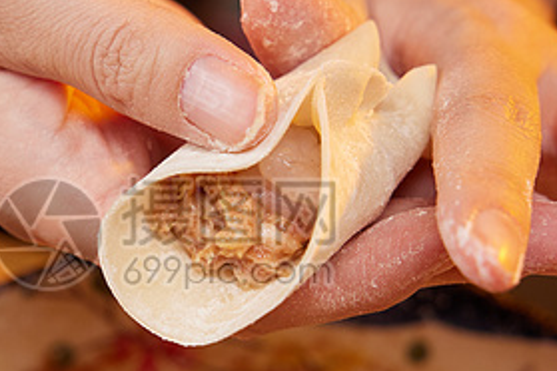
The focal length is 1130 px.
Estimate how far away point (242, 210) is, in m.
0.21
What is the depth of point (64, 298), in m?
0.27
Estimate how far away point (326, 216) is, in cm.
20.2
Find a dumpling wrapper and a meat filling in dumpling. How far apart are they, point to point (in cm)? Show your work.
Dumpling wrapper: at (344, 204), depth ~ 20.2 cm
Meat filling in dumpling: at (244, 212), depth ~ 21.2 cm
Offset across the image ~ 1.7 cm
Depth offset = 21.2 - 20.2 = 1.0 cm
Straight-line distance = sqrt(offset across the image**2 + depth offset**2) = sqrt(1.7**2 + 1.0**2) = 2.0 cm
